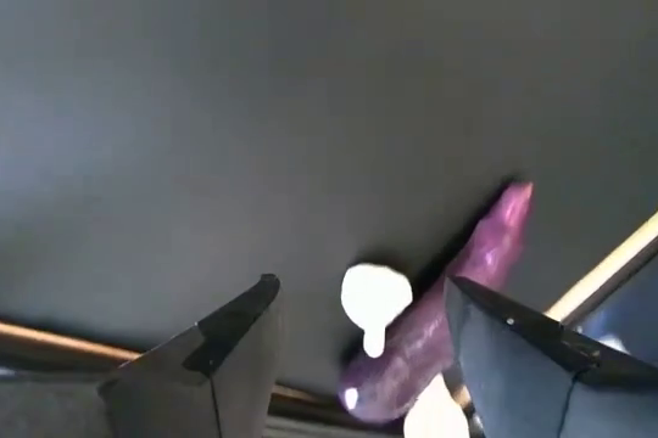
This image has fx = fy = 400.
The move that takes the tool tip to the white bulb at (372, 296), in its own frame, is 1cm to the right, 5cm down and 9cm forward.
